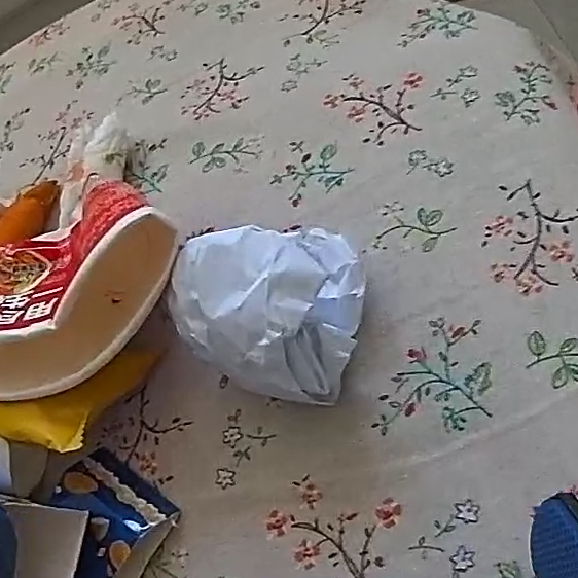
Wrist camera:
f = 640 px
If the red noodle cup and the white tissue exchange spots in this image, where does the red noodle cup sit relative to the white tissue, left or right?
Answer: right
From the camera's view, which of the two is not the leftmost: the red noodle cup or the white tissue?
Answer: the white tissue
